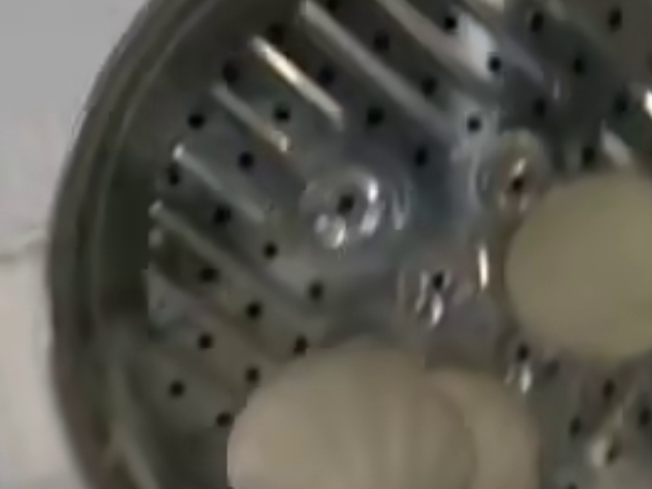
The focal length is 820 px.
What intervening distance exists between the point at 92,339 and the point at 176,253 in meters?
0.057

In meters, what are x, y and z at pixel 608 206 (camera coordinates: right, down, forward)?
(0.115, -0.015, 0.338)

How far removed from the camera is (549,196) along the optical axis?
13.57 inches

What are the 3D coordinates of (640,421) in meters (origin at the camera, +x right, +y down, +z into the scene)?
(0.142, 0.080, 0.361)

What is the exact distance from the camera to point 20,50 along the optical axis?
0.450 meters

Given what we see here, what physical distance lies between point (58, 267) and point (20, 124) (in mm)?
216

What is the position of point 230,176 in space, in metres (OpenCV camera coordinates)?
(-0.038, -0.026, 0.331)

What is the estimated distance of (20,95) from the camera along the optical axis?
0.454 metres

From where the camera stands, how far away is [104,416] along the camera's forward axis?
289 mm

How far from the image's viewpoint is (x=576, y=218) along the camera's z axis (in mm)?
339

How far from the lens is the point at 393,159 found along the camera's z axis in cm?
34.0

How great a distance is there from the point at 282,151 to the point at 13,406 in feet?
0.871

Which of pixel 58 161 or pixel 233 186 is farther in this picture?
pixel 58 161

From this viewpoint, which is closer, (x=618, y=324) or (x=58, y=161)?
(x=618, y=324)

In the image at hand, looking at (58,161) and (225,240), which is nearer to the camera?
(225,240)

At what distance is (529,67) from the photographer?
0.341 meters

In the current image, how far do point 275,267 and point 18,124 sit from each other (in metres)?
0.203

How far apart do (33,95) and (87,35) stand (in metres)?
0.044

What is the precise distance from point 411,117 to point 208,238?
0.313 feet

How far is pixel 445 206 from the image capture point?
13.63 inches

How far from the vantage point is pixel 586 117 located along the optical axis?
1.137 feet
